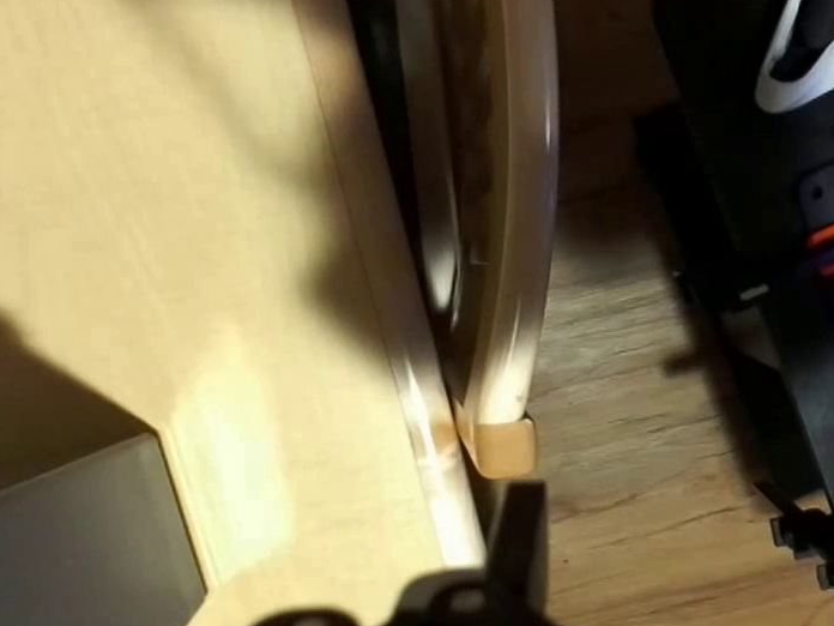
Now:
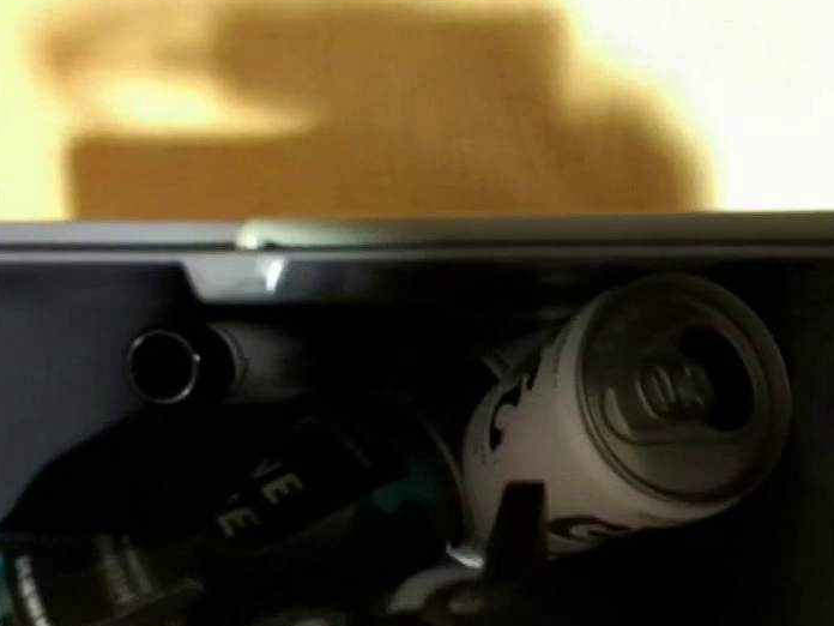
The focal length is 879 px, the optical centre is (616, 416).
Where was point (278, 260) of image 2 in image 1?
out of view
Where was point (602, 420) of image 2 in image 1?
out of view
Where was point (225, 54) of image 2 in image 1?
out of view
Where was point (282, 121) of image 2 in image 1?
out of view
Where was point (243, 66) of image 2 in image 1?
out of view
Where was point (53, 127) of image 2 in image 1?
out of view
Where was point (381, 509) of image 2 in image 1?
out of view
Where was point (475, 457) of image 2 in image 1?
out of view
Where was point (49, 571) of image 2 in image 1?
out of view
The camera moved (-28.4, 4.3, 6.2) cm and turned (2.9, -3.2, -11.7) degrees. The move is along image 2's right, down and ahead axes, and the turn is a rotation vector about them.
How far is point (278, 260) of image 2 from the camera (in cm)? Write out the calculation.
In image 1: out of view, so can't triangulate
Depth by eye ~ 14.3 cm
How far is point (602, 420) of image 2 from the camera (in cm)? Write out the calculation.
In image 1: out of view, so can't triangulate
Depth by eye ~ 18.9 cm
